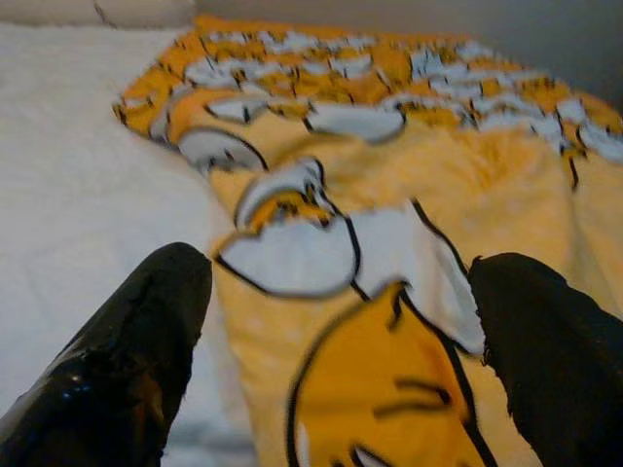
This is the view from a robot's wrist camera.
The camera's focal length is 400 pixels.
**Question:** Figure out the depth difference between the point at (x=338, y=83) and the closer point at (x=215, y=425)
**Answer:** 49.5 centimeters

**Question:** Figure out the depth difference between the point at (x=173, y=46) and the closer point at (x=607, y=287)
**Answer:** 61.0 centimeters

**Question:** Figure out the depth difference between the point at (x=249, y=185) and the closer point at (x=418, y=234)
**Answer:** 6.6 centimeters

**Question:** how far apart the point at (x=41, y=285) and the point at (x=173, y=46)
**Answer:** 77.2 centimeters

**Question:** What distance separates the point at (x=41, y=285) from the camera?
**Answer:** 33.1 centimeters

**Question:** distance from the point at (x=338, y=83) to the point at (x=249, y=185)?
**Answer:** 44.0 centimeters

